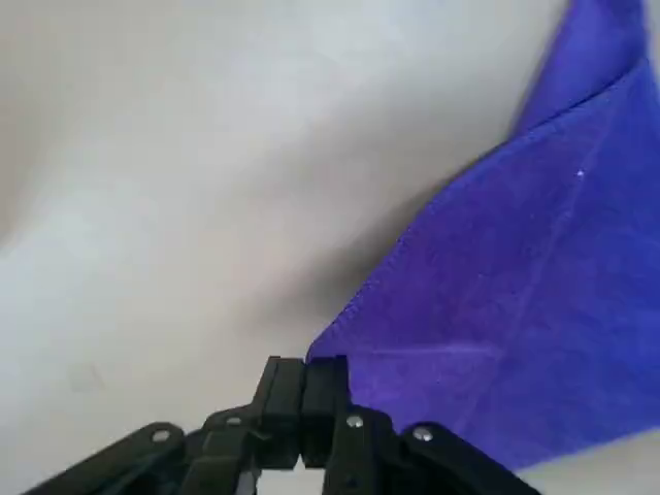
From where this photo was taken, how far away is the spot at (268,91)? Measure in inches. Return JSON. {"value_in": 8.4}
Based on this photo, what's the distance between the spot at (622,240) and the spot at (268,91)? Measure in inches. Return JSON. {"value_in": 8.4}
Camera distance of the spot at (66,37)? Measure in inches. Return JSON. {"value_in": 8.4}
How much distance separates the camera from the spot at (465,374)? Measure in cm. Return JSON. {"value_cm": 26.1}
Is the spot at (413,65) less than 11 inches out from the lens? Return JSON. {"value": true}
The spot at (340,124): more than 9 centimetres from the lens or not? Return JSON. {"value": true}
